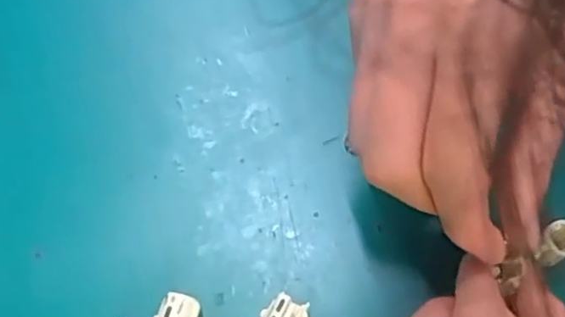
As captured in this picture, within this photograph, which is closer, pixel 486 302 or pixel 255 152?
pixel 486 302

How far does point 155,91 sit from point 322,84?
0.257 ft

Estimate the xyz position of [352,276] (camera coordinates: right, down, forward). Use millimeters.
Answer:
(29, 50, 266)

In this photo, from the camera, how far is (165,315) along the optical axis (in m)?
0.25

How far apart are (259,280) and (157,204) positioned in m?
0.06

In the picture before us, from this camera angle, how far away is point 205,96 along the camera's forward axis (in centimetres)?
30.2

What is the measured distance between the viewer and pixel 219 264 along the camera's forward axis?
0.886 feet

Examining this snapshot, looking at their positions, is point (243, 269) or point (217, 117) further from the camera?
point (217, 117)

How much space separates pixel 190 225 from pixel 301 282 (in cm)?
5.4

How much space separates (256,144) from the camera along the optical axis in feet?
0.96

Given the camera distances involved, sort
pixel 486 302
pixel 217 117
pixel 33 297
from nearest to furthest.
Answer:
pixel 486 302 < pixel 33 297 < pixel 217 117

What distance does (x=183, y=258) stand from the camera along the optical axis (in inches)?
10.72

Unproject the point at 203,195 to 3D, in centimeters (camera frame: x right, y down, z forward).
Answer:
(-3.5, 1.7, 28.2)

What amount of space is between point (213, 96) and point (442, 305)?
14.1 cm

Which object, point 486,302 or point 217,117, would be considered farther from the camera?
point 217,117

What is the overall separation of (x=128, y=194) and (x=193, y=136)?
0.04 m

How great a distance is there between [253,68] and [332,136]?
0.05 metres

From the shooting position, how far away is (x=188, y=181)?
28.5cm

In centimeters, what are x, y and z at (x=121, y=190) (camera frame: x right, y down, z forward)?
(-7.1, 1.4, 28.5)

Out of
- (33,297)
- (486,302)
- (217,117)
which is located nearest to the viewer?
(486,302)

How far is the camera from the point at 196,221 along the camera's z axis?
27.8cm

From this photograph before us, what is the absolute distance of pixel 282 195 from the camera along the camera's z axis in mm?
282

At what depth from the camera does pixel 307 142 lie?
29.2 centimetres
